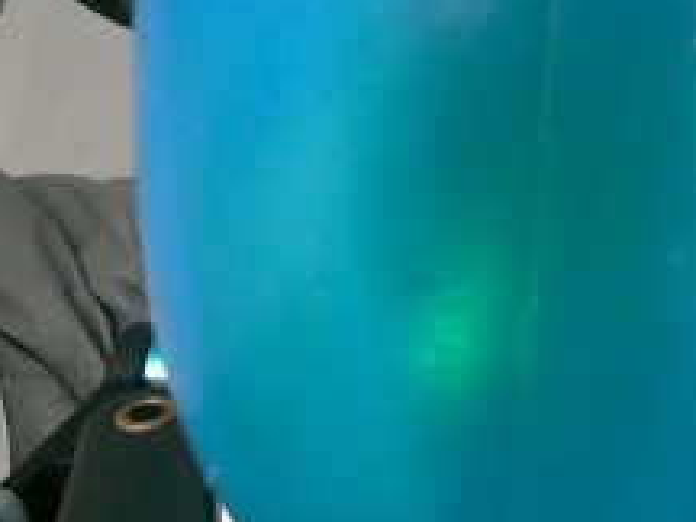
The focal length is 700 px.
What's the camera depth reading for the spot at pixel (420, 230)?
Estimated at 47 millimetres.
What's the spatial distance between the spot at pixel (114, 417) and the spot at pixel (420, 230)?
~45 millimetres
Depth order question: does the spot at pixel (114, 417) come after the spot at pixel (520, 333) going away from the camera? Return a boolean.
true
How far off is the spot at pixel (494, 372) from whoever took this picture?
About 49 millimetres.
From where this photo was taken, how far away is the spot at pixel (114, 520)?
Roughly 64 millimetres from the viewpoint.
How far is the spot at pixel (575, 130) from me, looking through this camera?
I'd estimate 44 millimetres.
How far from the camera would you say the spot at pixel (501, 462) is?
Maybe 51 millimetres.
